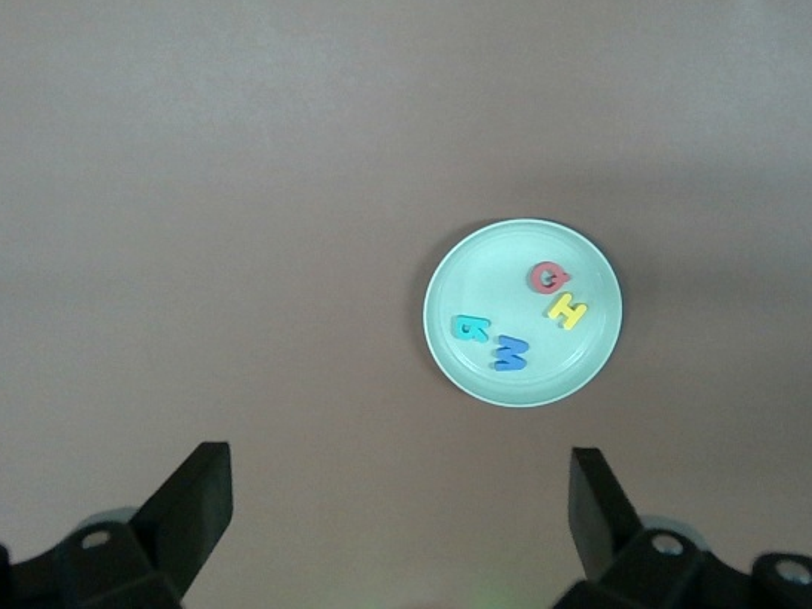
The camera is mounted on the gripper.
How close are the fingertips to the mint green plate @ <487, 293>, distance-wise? My estimate: 43.9 centimetres.
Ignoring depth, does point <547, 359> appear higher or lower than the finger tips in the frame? In the frame, point <547, 359> appears higher than the finger tips.
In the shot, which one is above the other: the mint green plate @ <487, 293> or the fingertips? The mint green plate @ <487, 293> appears above the fingertips in the shot.
